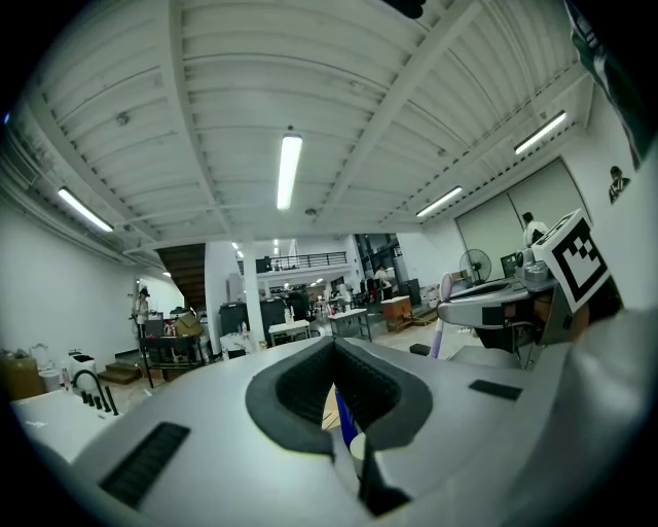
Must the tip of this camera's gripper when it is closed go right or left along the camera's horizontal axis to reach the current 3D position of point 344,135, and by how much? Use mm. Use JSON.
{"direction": "right", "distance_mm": 157}

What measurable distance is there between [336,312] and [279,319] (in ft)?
4.283

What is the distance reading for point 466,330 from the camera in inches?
84.21

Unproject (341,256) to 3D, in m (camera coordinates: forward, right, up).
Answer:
(5.303, 0.375, 0.159)

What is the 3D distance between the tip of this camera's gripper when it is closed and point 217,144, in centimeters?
216.6

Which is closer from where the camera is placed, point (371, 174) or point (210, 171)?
point (210, 171)

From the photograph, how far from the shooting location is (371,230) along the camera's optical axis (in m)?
4.208

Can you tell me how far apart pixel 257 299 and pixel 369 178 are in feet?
9.618

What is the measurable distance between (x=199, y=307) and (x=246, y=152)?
172.62 inches

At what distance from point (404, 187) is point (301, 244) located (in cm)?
338.9

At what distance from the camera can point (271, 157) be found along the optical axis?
5.469 feet

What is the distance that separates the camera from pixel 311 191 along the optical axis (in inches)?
98.23

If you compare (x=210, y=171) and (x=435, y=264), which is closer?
(x=210, y=171)

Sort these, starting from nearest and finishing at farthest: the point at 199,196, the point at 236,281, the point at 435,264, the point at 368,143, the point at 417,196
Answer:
1. the point at 368,143
2. the point at 199,196
3. the point at 417,196
4. the point at 236,281
5. the point at 435,264

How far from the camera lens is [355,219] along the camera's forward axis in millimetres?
3920

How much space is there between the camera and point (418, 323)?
3350 millimetres

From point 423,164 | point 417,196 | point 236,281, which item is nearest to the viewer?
point 423,164

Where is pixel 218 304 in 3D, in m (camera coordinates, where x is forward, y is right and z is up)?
(2.896, -2.451, -0.933)

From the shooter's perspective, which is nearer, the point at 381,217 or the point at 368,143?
the point at 368,143

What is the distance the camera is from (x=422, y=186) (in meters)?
2.744

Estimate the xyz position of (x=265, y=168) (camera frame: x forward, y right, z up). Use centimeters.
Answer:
(179.6, -86.5, 123.9)

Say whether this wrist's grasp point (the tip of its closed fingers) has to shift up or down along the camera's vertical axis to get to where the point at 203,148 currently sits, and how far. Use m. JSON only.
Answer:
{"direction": "up", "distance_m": 1.320}

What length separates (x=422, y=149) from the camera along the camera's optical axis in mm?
1804

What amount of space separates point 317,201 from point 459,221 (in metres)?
4.335

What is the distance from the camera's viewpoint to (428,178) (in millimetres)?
2485

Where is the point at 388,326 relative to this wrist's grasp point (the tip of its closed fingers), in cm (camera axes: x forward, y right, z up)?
(348.2, 142.2, -158.5)

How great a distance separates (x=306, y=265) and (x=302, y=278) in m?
0.490
